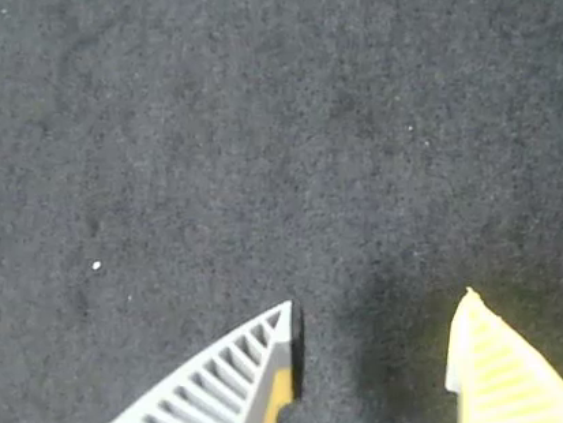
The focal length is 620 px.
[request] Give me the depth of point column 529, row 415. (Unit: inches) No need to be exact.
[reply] 4
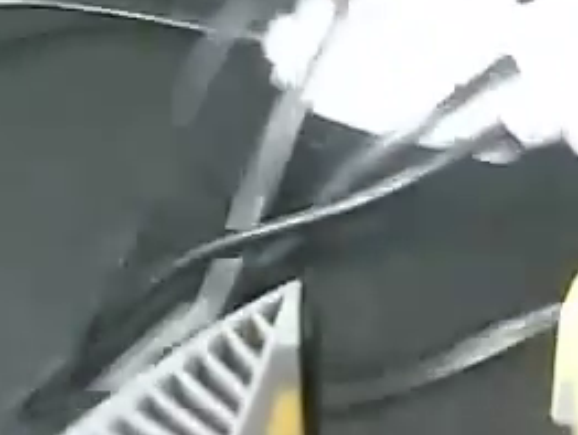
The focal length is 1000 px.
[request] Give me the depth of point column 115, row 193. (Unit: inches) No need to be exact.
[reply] 9
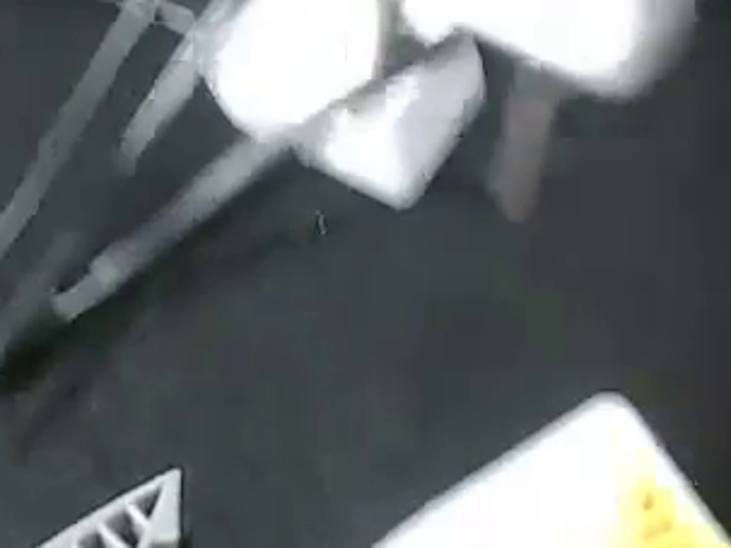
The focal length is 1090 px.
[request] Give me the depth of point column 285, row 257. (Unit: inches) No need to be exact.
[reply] 8
